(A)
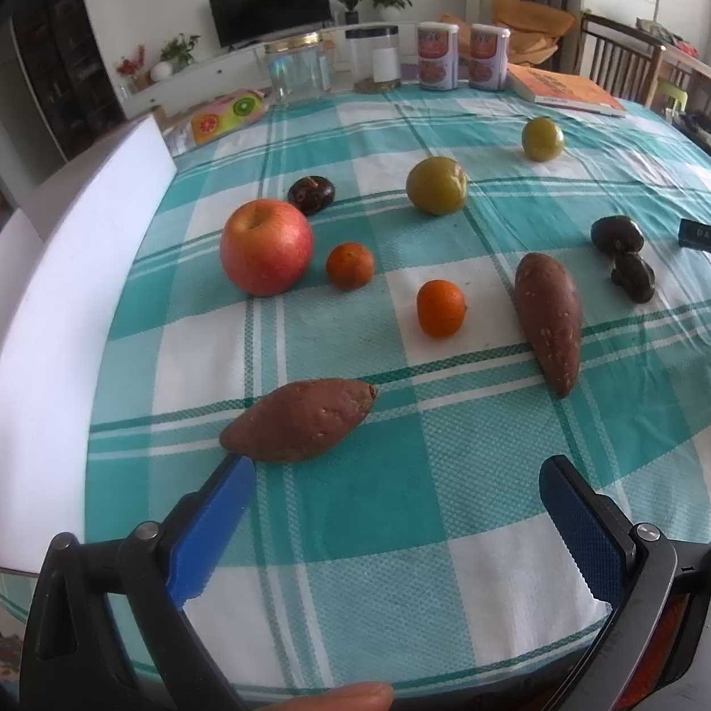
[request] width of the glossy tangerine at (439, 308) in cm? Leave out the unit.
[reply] 2.7
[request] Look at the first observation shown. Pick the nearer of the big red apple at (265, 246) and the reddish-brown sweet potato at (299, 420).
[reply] reddish-brown sweet potato
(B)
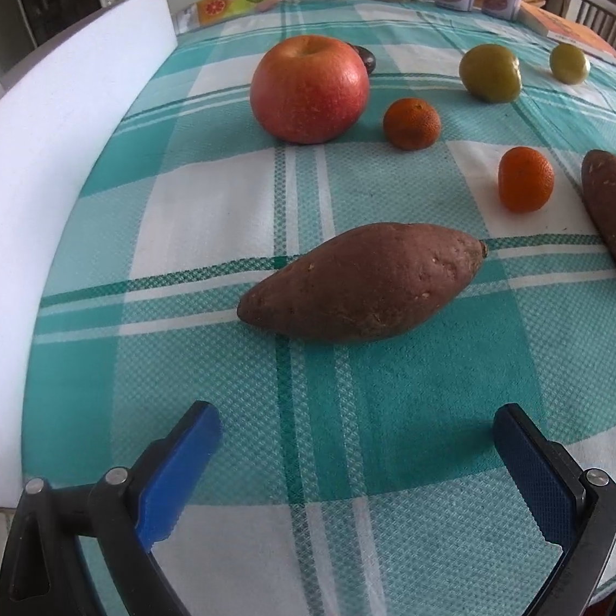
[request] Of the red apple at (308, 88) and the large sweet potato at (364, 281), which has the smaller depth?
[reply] large sweet potato
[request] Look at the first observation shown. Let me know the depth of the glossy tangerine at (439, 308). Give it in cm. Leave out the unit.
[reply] 18.6
